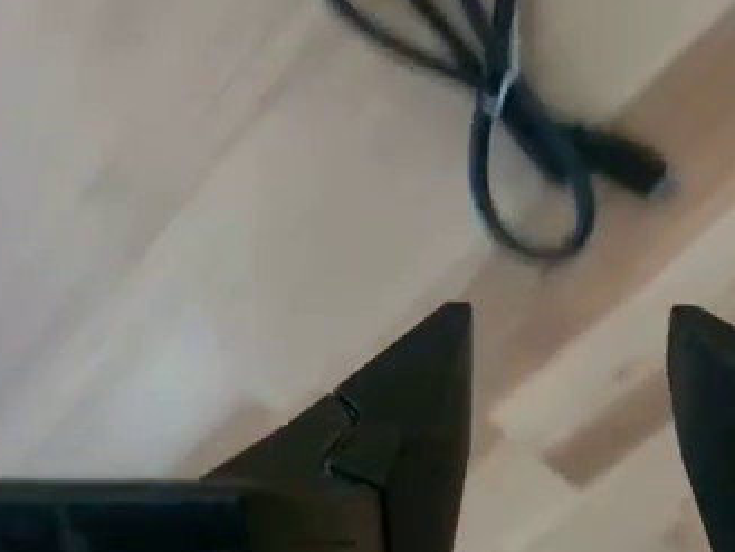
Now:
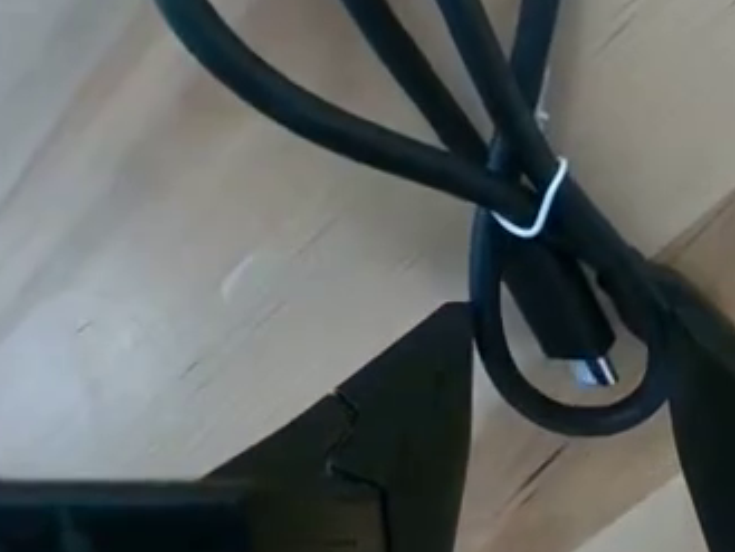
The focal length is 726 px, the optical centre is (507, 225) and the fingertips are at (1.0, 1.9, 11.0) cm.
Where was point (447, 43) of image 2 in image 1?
[455, 3]
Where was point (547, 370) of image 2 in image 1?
[545, 205]
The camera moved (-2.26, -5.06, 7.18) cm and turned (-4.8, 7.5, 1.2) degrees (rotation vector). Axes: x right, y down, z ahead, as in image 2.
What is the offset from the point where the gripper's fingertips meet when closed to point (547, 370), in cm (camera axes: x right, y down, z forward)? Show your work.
In image 1: (545, 205)
Lens distortion: small
Without the rotation = (545, 205) rotated by (4.8, -7.5, -1.2) degrees = (449, 144)
Disparity in y = 144 − 370 = -226 px
Pixels from centre = 144 − 225 = -81 px
Depth = (focal length × move down − pixels from centre × move ahead) / disparity = (726 × (-5.06) − (-81) × 7.18) / (-226) = (-3673.56 − (-581.58)) / (-226) = -3091.98 / (-226) = 13.7 cm
Right of the camera = (x − centre x) × depth / focal length = (547 − 507) × 13.7 / 726 = 0.8 cm
Down from the camera = (y − centre y) × depth / focal length = (370 − 225) × 13.7 / 726 = 2.7 cm
From the fingertips = (right, down, depth) − fingertips = (0.8, 2.7, 13.7) − (1.0, 1.9, 11.0) = (-0.2, 0.8, 2.7) cm
Between the fingers? no
